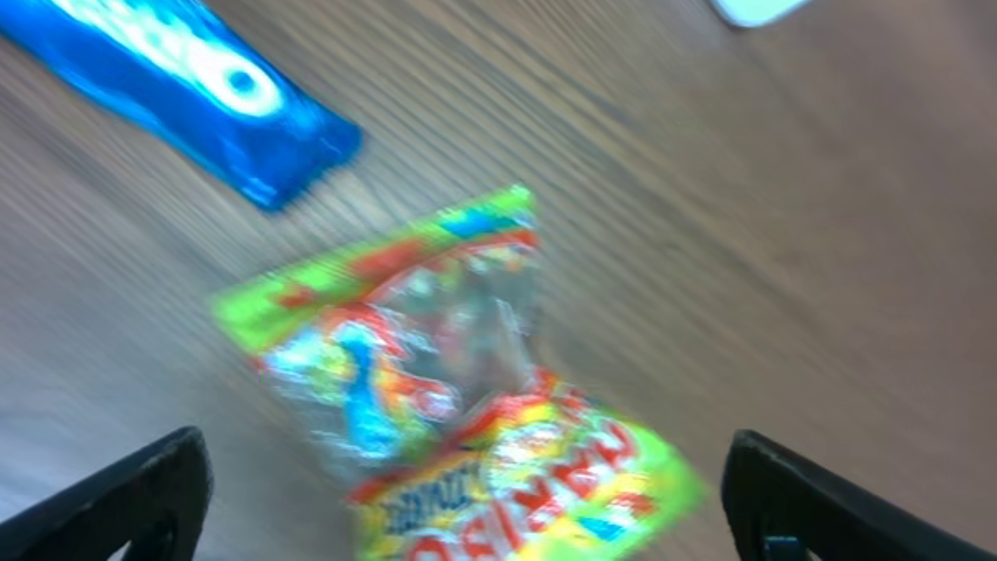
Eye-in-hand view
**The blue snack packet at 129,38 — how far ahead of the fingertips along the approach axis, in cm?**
13.2 cm

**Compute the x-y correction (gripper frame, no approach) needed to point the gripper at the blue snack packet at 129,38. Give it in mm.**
120 mm to the left, 65 mm up

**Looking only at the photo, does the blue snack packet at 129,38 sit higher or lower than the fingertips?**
higher

